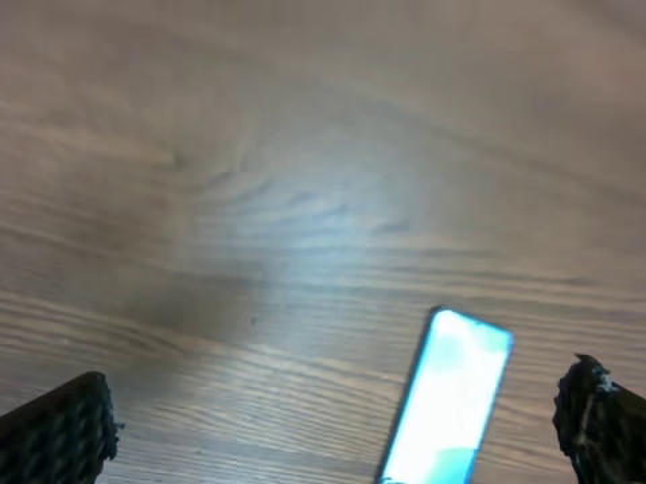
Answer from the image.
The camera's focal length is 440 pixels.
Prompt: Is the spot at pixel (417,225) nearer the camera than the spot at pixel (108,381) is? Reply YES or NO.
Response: NO.

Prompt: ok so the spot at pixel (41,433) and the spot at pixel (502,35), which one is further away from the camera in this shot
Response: The spot at pixel (502,35) lies farther out.

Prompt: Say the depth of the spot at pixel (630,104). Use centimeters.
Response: 41.6 centimetres from the camera.

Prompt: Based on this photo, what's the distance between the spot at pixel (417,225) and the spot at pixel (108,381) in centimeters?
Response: Looks like 25.8 centimetres.

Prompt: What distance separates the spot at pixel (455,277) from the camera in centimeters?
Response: Roughly 36.6 centimetres from the viewpoint.

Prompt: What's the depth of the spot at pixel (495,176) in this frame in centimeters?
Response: The spot at pixel (495,176) sits about 37.8 centimetres away.

